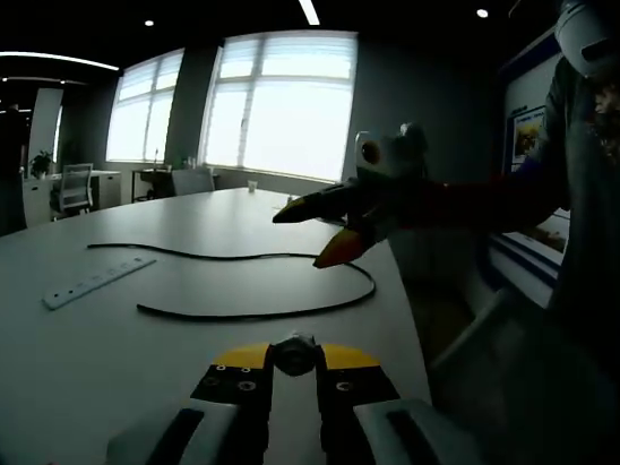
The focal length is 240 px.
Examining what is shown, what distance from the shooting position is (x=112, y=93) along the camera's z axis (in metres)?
3.109

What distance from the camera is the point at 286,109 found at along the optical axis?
2.437 m

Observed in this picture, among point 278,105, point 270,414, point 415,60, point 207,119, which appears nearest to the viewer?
point 270,414

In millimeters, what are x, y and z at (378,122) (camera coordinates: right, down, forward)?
(687, -1080, 2135)

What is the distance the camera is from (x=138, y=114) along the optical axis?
3.094m

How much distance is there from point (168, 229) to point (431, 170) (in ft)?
7.341

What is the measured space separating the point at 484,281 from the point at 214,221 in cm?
237.1

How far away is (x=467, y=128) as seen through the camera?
1867 millimetres

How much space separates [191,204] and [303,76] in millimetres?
2075

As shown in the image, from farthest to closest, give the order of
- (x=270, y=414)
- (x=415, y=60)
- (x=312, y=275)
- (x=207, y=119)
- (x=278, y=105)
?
1. (x=207, y=119)
2. (x=278, y=105)
3. (x=415, y=60)
4. (x=312, y=275)
5. (x=270, y=414)

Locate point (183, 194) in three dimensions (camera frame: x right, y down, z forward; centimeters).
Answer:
(-81.8, -25.8, 140.2)

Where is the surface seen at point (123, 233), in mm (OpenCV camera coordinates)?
(-568, -1, 577)

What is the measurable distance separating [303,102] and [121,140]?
3.651 m

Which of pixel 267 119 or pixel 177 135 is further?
pixel 177 135

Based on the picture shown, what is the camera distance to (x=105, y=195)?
254.6 cm

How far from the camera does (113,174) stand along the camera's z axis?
263.0cm

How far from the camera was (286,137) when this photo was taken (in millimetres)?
2503

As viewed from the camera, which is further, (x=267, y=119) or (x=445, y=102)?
(x=267, y=119)

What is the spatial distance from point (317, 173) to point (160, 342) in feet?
7.844

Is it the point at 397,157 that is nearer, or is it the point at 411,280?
the point at 397,157

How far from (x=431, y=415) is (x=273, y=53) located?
10.542 ft

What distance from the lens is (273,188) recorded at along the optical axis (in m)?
2.601

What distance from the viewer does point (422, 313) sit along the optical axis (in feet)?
6.521
